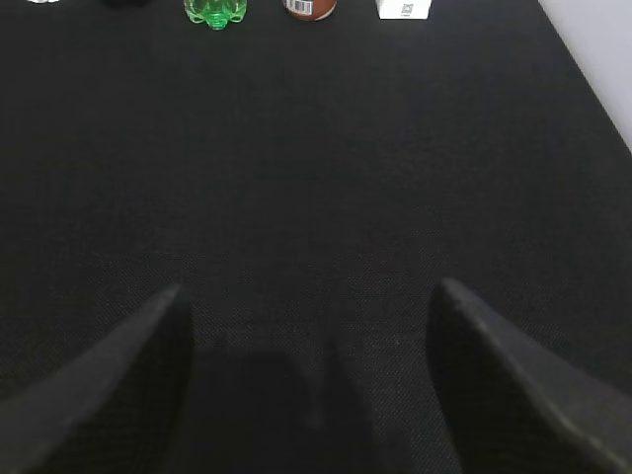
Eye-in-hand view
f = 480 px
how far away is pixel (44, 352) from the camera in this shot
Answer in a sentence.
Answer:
I'd estimate 24.3 centimetres.
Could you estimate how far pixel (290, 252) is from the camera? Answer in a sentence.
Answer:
That's 28.8 centimetres.
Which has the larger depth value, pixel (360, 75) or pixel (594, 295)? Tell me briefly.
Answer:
Pixel (360, 75), I'd say.
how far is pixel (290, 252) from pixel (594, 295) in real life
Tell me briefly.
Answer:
Roughly 17.7 centimetres in a straight line.
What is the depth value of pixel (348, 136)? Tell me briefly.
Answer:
Maybe 35.1 centimetres.
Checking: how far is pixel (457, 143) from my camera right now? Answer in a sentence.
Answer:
I'd estimate 35.2 centimetres.
